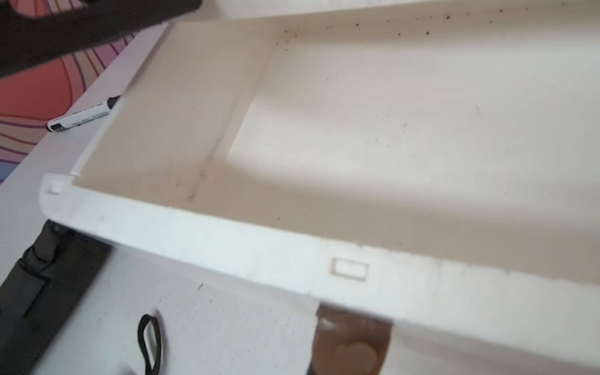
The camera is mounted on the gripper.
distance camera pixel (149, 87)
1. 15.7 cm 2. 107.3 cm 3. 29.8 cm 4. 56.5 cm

1. 15.7 cm

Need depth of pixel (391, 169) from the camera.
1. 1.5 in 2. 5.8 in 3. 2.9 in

2. 5.8 in

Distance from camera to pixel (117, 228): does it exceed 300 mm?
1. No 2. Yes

1. No

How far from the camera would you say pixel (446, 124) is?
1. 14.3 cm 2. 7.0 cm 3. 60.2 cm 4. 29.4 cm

1. 14.3 cm

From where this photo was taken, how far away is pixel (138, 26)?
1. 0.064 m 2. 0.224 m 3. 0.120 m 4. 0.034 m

3. 0.120 m

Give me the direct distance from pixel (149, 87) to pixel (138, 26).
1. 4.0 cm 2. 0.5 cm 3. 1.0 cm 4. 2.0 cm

1. 4.0 cm

